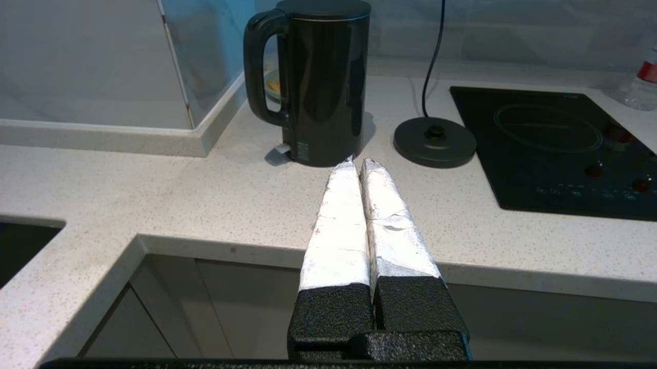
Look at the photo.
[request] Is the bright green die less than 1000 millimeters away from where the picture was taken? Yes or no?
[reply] not in the image
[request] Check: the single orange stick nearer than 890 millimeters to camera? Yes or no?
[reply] not in frame
